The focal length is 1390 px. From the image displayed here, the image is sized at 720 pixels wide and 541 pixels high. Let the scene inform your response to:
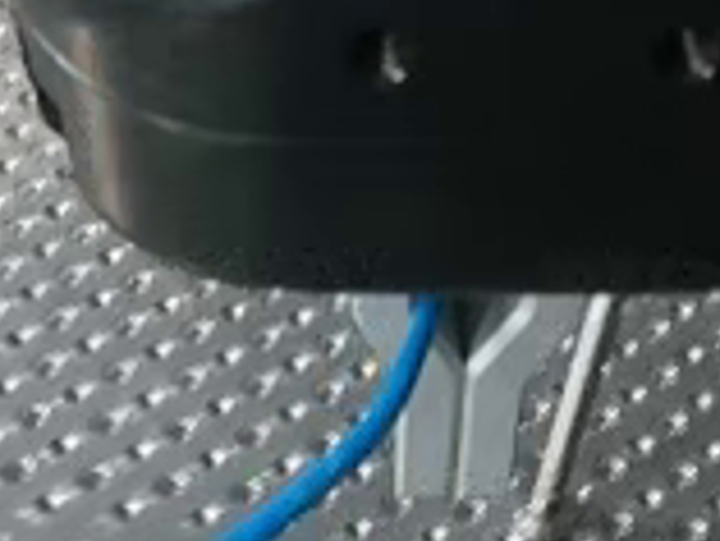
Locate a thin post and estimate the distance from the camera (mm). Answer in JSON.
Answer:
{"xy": [566, 405], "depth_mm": 338}

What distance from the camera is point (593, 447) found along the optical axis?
38.9 centimetres

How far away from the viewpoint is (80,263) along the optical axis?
42.7cm

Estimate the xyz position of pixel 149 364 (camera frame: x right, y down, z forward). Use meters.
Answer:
(-0.060, 0.027, 0.396)

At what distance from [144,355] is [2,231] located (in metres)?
0.070

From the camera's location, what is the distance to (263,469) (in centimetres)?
37.0

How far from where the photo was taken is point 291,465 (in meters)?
0.374

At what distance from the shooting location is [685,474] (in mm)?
388

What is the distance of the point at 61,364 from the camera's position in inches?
15.52

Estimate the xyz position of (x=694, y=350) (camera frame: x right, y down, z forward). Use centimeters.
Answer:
(10.2, 2.5, 42.6)

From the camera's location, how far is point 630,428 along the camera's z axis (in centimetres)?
39.7

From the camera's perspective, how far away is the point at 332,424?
1.267 ft
